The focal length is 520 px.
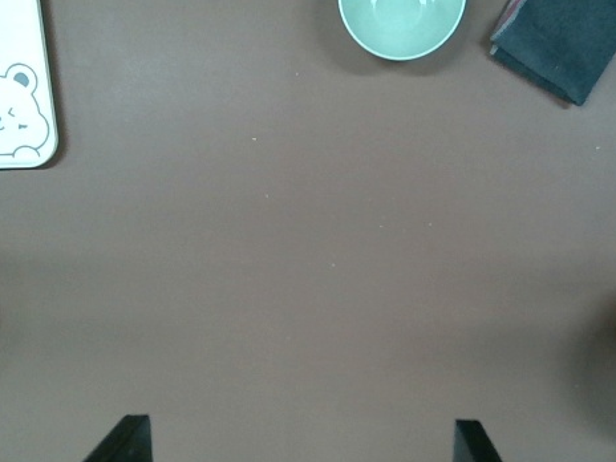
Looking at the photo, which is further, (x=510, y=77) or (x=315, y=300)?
(x=315, y=300)

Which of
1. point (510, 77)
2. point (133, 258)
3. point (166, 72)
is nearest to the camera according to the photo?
point (510, 77)

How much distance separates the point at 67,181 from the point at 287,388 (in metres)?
0.349

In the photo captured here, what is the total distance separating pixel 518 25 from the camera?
1.672ft

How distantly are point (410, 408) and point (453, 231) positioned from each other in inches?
8.61

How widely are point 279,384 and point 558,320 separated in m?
0.335

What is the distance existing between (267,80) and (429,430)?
1.470ft

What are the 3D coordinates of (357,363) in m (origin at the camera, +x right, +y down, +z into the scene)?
(0.059, 0.156, 0.601)

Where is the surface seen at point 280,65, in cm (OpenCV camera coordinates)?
(-2.8, -17.6, 55.5)

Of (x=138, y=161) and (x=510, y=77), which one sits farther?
(x=138, y=161)

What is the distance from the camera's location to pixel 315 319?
59.7 centimetres

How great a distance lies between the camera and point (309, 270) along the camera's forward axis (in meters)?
0.589

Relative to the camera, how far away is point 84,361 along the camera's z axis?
634 millimetres

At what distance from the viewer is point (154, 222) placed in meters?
0.597

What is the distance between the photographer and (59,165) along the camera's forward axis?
597mm

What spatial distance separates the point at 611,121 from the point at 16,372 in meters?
0.750

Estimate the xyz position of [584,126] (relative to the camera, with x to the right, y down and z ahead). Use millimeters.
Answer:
(297, -112, 533)

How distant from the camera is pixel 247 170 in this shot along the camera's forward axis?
0.577 metres

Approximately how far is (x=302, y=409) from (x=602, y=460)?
37.0cm

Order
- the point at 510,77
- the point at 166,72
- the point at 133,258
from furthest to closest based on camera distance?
the point at 133,258, the point at 166,72, the point at 510,77

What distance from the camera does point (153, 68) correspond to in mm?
569

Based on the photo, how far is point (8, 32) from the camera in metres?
0.575

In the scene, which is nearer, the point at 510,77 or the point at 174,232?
the point at 510,77
